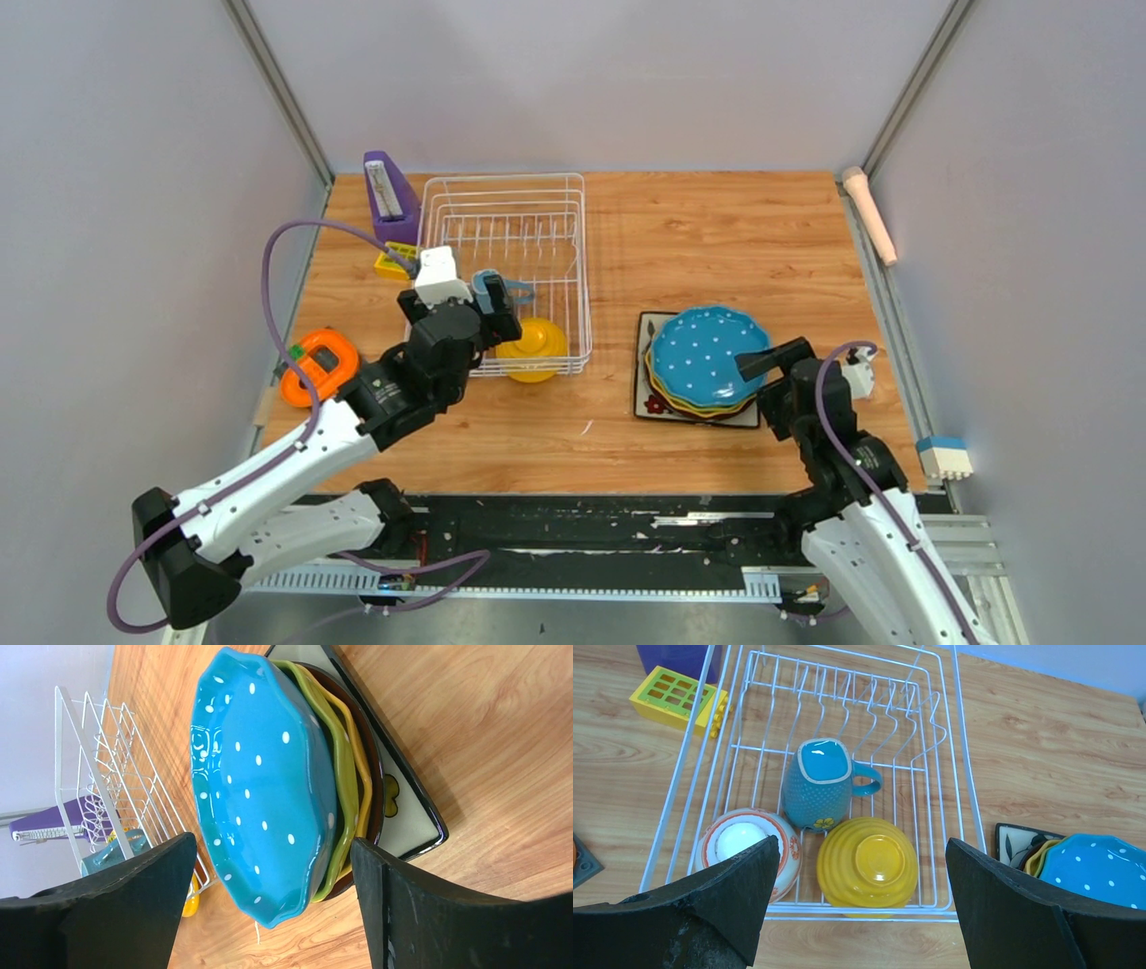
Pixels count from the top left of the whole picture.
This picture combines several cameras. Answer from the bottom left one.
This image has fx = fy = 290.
if the hand moves 3 cm straight ahead, does it still fall short of the blue-dotted plate seen at (263, 780)
yes
Left/right offset of the blue-dotted plate seen at (263, 780) with respect to the end effector (cm)?
left 0.8 cm
